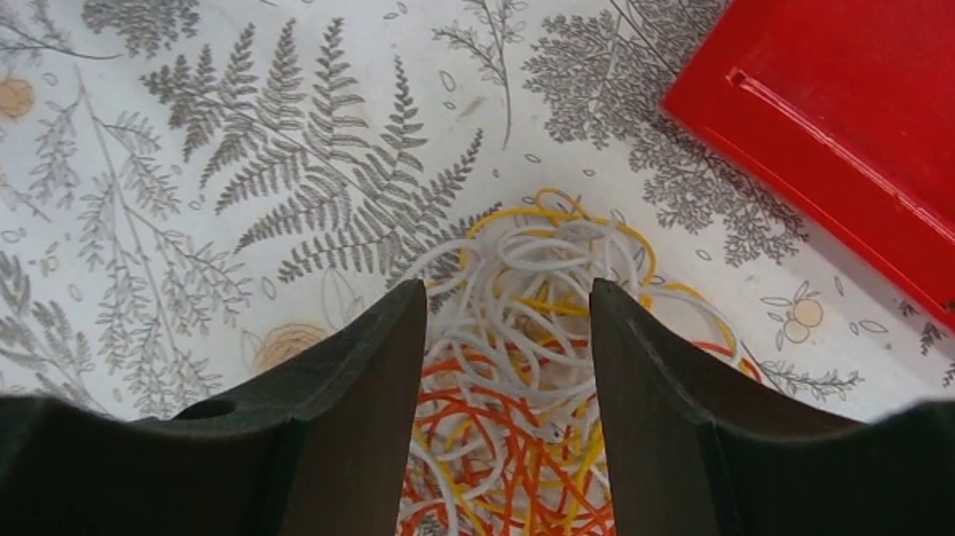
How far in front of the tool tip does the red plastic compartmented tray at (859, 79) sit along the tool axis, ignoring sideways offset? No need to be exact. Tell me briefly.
The red plastic compartmented tray at (859, 79) is 9 cm ahead.

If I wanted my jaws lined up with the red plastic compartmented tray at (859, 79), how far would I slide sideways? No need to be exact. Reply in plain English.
12 cm right to line up with the red plastic compartmented tray at (859, 79).

